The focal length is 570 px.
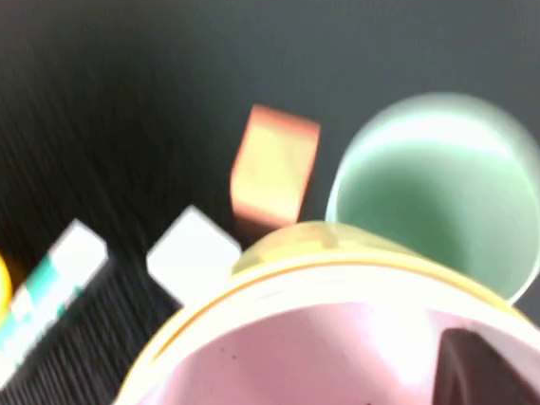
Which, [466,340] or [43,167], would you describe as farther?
[43,167]

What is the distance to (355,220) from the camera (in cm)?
32.0

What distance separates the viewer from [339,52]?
1.150 ft

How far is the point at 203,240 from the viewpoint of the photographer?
300 mm

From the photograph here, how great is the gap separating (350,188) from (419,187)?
39mm

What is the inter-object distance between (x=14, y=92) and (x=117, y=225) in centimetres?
10.4

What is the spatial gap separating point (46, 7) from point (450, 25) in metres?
0.247

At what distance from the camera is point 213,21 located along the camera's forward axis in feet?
1.166

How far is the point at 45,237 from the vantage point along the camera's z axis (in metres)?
0.316

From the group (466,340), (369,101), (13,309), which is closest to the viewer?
(466,340)

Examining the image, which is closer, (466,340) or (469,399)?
(469,399)

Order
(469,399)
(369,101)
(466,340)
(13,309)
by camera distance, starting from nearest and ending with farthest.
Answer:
(469,399) < (466,340) < (13,309) < (369,101)

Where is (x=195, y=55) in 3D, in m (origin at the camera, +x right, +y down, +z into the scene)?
(-0.045, -0.089, 0.349)

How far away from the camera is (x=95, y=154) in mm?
330

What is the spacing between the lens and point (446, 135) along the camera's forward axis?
1.096ft

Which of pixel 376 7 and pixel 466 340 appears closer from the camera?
pixel 466 340

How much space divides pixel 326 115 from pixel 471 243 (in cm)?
10.9

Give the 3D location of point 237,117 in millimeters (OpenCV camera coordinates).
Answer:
(-19, -50, 339)

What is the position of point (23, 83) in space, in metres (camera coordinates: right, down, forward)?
(-0.146, -0.071, 0.343)

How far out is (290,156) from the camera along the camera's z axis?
28.5 cm

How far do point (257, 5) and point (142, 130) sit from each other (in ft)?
0.350

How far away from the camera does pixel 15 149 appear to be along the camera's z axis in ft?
1.085

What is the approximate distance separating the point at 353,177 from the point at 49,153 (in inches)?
6.88
